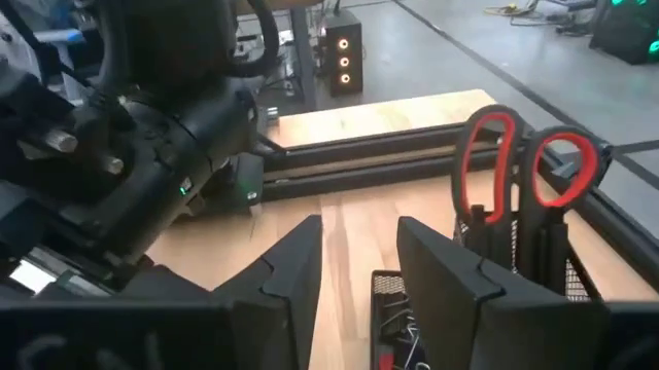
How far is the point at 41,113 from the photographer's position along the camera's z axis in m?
0.104

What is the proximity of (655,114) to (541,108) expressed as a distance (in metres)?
0.555

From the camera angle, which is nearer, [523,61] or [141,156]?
[141,156]

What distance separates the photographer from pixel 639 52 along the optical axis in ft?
7.443

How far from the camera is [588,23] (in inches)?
110.62

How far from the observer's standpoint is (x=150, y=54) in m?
0.141

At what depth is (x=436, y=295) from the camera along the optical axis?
7.7 cm

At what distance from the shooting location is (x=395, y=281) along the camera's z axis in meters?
0.231

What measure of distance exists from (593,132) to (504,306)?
2210 mm

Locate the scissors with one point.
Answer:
(520,163)

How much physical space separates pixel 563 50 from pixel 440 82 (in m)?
1.120

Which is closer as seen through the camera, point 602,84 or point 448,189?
point 448,189

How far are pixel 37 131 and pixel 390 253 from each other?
247 mm

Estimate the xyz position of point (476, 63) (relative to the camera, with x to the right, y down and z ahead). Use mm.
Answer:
(1145, -935, 2568)

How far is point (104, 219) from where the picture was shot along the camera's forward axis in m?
0.127

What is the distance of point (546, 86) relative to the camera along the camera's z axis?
2.181m

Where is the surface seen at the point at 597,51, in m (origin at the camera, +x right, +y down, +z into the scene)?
(2.050, -1.003, 2.509)

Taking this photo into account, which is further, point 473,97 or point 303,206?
point 473,97
